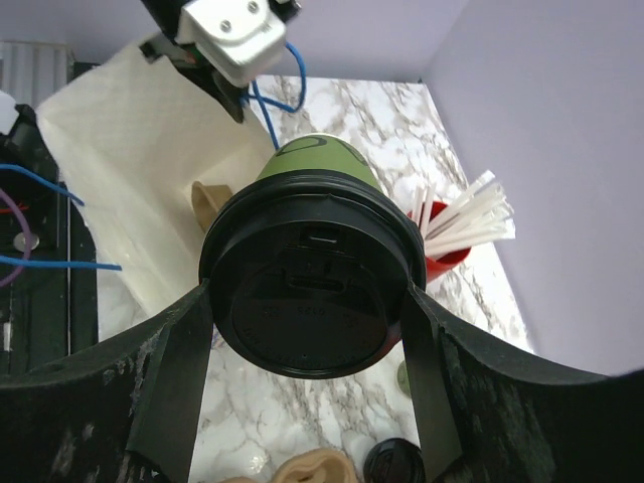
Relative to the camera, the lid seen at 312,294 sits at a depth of 14 centimetres.
